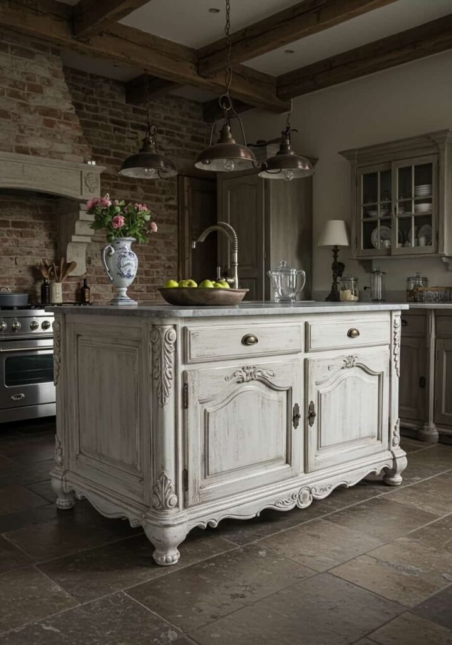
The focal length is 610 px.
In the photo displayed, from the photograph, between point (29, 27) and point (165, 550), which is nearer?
point (165, 550)

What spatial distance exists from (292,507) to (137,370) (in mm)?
947

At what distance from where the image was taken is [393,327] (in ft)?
10.5

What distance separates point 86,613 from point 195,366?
3.00ft

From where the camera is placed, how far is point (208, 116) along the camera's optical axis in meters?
6.85

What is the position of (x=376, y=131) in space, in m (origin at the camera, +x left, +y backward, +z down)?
(-1.33, -5.43, -1.69)

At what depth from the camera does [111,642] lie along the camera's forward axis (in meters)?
1.75

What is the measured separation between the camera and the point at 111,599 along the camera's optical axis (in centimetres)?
201

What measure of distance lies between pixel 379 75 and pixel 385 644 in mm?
4847

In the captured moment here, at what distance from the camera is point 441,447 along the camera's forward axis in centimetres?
409

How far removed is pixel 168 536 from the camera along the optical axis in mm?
2248

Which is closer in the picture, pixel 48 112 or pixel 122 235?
pixel 122 235

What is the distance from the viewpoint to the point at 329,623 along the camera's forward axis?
1850 millimetres

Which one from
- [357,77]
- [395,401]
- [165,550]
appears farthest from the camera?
[357,77]

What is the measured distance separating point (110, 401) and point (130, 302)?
0.64 metres

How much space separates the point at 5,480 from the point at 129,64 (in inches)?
135

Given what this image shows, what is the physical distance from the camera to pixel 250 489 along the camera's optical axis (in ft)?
8.35

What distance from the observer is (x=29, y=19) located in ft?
14.4

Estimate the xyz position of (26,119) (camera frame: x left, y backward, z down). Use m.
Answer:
(1.61, -4.95, -1.63)

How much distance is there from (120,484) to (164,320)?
74 cm

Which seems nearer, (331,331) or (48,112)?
(331,331)

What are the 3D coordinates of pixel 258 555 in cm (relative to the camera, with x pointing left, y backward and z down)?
(-13, -236, 90)

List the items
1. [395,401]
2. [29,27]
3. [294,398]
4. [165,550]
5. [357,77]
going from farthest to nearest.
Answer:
[357,77], [29,27], [395,401], [294,398], [165,550]
